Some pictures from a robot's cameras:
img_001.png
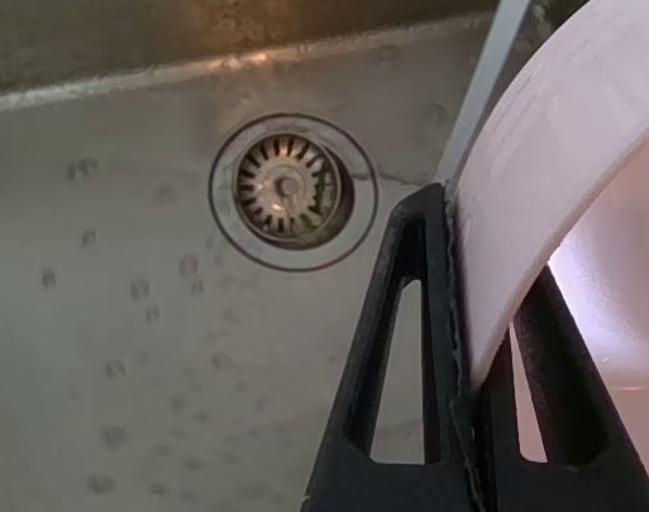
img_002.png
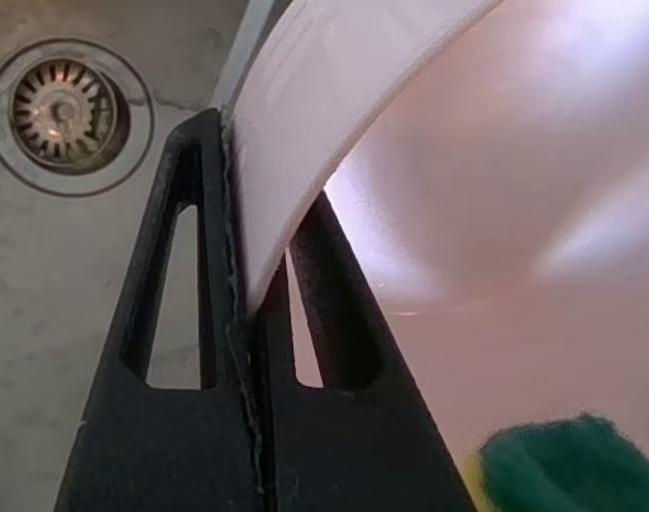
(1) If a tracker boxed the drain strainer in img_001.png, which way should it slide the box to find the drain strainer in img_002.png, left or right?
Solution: left
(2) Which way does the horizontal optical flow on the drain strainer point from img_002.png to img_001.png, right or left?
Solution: right
